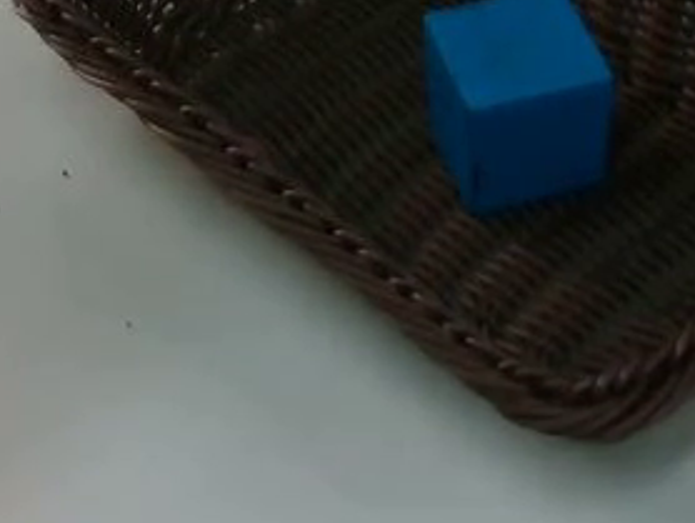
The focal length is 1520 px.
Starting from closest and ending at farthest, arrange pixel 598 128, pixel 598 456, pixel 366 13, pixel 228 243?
1. pixel 598 456
2. pixel 598 128
3. pixel 228 243
4. pixel 366 13

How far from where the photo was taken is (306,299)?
51.0 centimetres

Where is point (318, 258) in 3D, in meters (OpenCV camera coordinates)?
(-0.009, -0.001, 0.455)

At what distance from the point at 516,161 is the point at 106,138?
0.163 meters

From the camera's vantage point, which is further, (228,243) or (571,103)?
(228,243)

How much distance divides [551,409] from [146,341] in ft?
0.516

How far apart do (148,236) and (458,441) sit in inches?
5.47

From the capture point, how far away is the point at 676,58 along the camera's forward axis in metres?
0.536

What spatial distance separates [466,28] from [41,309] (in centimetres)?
17.0

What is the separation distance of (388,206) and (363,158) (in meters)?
0.025

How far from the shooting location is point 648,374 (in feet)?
1.325

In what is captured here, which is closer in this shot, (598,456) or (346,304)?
(598,456)

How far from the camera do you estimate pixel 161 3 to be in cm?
57.2

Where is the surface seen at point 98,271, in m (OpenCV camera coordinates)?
(-0.085, 0.003, 0.525)

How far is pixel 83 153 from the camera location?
0.564m

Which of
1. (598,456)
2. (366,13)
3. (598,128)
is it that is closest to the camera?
(598,456)

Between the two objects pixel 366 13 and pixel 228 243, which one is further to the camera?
pixel 366 13

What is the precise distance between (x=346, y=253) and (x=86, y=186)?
0.475 feet

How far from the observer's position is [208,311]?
1.673 feet

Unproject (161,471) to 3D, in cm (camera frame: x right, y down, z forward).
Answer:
(-5.7, 6.4, 46.8)

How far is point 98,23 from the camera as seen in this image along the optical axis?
53.4 centimetres

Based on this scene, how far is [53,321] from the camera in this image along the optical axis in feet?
1.677

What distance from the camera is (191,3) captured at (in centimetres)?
57.8
